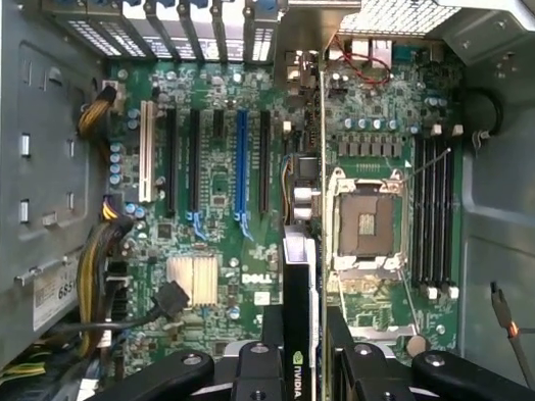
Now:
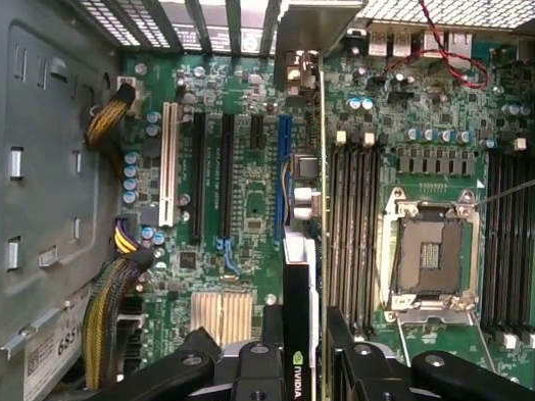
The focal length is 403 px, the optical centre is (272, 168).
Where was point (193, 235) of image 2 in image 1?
[168, 209]
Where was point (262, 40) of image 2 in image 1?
[221, 48]
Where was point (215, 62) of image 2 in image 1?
[184, 67]
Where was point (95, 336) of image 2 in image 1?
[87, 281]
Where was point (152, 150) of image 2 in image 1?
[133, 140]
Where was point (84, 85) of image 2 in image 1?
[75, 87]
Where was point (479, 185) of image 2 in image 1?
[407, 164]
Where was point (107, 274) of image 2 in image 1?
[95, 233]
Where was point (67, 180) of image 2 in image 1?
[63, 161]
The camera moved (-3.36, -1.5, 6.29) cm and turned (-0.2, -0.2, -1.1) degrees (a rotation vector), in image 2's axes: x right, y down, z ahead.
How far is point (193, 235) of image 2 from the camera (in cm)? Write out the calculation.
Same point in image 1: (168, 209)
Lens distortion: small
Without the rotation = (168, 209) rotated by (0.2, 0.2, 1.1) degrees = (169, 206)
Parallax in y = 206 - 235 = -29 px
Pixels from centre = 206 - 168 = 38 px
Depth = (focal length * move down - pixels from centre * move ahead) / parallax = (403 * (-1.5) - 38 * 6.29) / (-29) = (-604.5 - 239.02) / (-29) = -843.52 / (-29) = 29.1 cm
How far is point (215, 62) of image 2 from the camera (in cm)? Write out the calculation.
Same point in image 1: (184, 67)
Lens distortion: small
Without the rotation = (184, 67) rotated by (0.2, 0.2, 1.1) degrees = (187, 64)
Parallax in x = 187 - 215 = -28 px
Pixels from centre = 187 - 272 = -85 px
Depth = (focal length * move right - pixels from centre * move ahead) / parallax = (403 * (-3.36) - (-85) * 6.29) / (-28) = (-1354.08 - (-534.65)) / (-28) = -819.43 / (-28) = 29.3 cm
